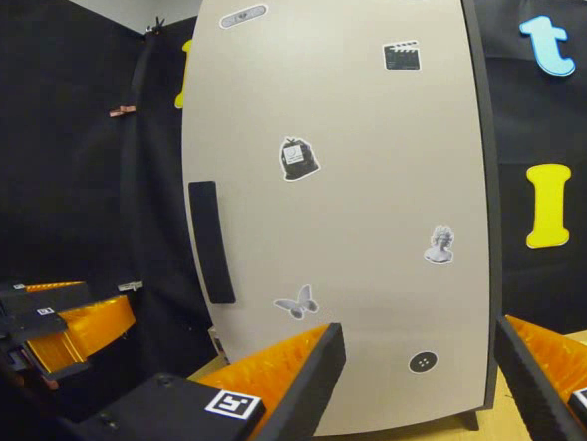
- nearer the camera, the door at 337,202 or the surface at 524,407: The surface at 524,407
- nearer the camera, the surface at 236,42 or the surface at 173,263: The surface at 236,42
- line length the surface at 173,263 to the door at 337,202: 87 cm
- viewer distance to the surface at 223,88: 27 cm
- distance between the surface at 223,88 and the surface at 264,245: 17 cm
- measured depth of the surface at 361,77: 27 cm
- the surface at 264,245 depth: 30 cm
